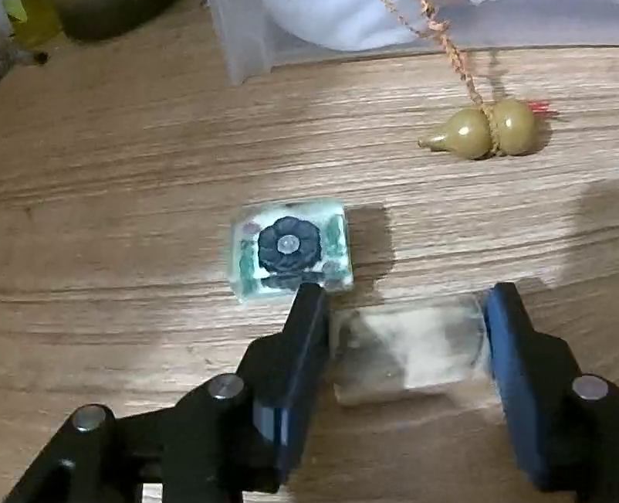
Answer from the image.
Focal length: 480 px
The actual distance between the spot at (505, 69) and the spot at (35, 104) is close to 247 millimeters.
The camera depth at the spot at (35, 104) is 227 millimeters.
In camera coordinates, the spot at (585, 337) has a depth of 115 millimeters.
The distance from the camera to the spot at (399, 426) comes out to 114 millimeters.
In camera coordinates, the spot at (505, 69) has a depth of 183 millimeters.
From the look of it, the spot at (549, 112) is 165 millimeters from the camera.
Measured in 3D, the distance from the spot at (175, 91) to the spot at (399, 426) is 172 millimeters.
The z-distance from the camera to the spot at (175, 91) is 207 millimeters.
